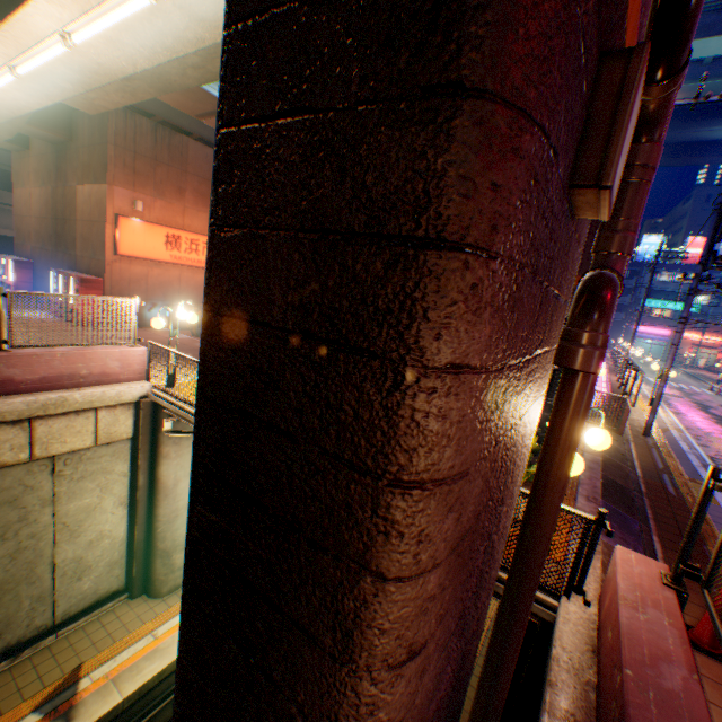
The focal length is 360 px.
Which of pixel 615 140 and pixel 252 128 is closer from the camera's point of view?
pixel 252 128

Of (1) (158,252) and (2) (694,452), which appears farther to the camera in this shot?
(1) (158,252)

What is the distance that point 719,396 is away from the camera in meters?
28.0

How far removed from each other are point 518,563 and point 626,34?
2.98 m

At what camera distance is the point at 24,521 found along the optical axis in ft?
26.0

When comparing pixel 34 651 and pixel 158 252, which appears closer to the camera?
pixel 34 651

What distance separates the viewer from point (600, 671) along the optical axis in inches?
128

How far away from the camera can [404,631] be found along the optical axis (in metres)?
1.41

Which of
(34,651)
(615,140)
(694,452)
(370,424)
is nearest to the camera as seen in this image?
(370,424)

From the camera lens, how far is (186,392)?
336 inches

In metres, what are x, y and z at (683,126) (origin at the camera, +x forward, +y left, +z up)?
(37.00, -33.01, 23.99)

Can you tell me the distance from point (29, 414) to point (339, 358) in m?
9.12

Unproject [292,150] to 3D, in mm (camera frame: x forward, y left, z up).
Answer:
(1364, 258, 795)

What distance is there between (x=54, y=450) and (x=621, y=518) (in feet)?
38.3

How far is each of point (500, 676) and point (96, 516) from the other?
33.9ft

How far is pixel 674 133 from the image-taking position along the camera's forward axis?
37.4 metres

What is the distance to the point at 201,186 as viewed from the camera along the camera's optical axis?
17.5 metres

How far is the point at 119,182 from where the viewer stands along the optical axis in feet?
48.3

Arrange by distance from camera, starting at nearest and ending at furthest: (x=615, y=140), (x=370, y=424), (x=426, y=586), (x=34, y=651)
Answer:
(x=370, y=424)
(x=426, y=586)
(x=615, y=140)
(x=34, y=651)

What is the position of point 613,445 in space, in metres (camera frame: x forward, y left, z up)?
(10.73, -7.49, -2.50)

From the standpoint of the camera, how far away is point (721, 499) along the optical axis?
8.45 m

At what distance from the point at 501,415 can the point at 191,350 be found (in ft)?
46.6

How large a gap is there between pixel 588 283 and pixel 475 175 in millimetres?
1482
